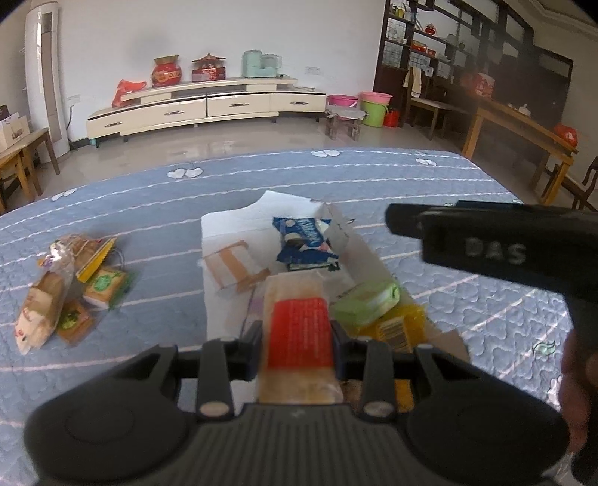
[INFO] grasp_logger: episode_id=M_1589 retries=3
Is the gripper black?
Yes, the gripper is black.
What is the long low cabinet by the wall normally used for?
Storing household things
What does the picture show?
A black gripper is over an open box of packaged snacks on a blue quilted cover, with a cabinet and wooden furniture in the room behind.
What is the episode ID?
The episode ID is M_1589.
Is the separation between the yellow packet at <396, 329> and the camera under 120 mm? Yes or no?
no
